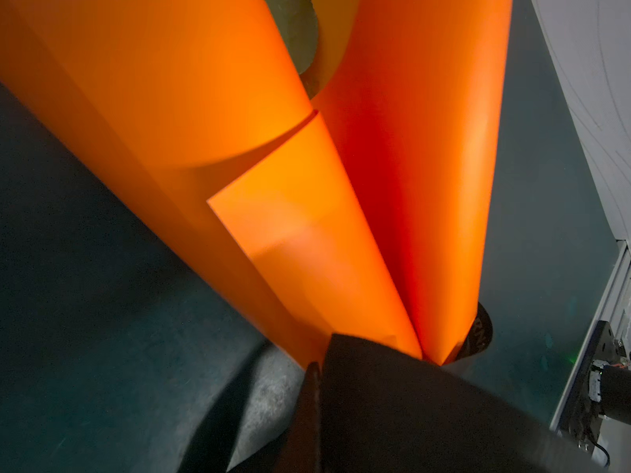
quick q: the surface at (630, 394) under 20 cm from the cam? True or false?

False.

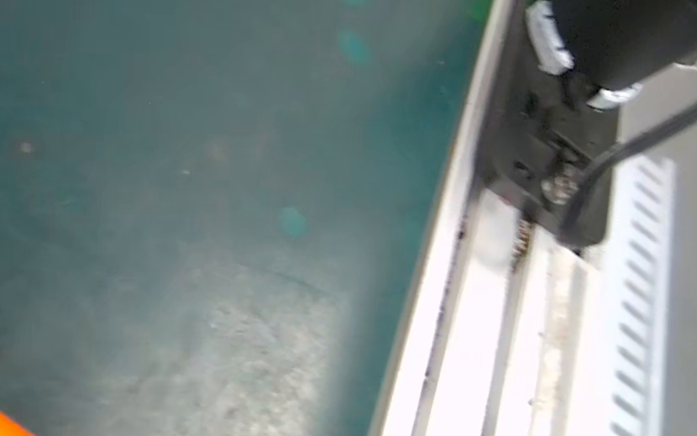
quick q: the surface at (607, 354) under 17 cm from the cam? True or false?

False.

